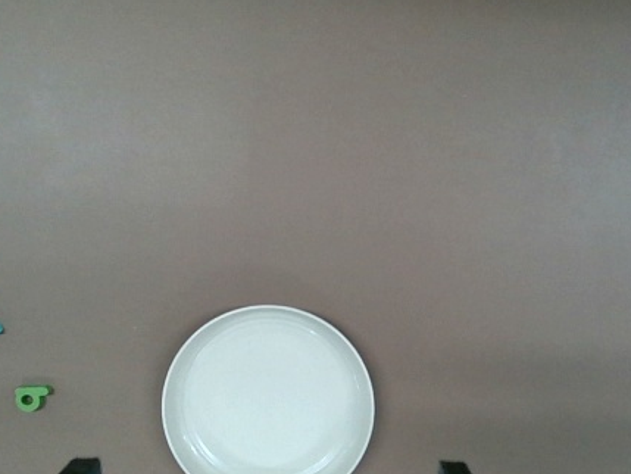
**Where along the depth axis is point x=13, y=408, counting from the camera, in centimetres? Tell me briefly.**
About 54.8 cm from the camera.

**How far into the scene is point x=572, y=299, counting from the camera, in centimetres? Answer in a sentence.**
That's 54.3 cm.

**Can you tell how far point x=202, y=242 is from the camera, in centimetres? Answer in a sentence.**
The camera is 54.3 cm from point x=202, y=242.

